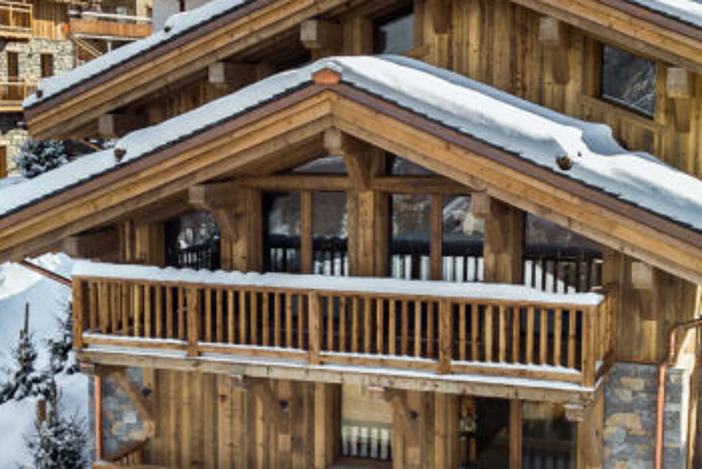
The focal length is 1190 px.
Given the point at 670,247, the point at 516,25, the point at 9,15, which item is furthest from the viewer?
the point at 9,15

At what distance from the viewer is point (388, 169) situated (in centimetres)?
1487

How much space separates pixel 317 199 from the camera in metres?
15.1

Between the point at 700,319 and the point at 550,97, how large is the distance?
11.1 ft

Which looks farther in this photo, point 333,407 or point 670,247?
point 333,407

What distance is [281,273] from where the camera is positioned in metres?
14.7

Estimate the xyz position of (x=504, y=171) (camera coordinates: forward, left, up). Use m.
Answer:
(12.75, -1.63, 0.67)

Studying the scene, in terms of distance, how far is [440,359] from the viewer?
1315 centimetres

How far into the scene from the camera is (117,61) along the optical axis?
52.0ft

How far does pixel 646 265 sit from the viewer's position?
13133 mm

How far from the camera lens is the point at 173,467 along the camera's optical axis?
16.1 metres

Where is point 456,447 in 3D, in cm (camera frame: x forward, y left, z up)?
(1479, -132, -267)

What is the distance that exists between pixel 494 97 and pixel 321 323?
11.2 feet

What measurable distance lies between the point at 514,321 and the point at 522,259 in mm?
1647

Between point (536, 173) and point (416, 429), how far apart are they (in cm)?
387

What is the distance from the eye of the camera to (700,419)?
697 inches

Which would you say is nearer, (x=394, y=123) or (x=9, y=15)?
(x=394, y=123)

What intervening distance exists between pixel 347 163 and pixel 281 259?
2106 millimetres

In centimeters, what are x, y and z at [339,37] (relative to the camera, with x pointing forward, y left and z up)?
(1591, 15, 261)

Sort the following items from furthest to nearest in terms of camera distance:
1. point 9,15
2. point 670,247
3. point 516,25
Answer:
1. point 9,15
2. point 516,25
3. point 670,247

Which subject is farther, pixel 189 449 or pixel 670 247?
pixel 189 449

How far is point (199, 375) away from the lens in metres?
15.7

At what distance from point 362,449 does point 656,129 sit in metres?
5.50
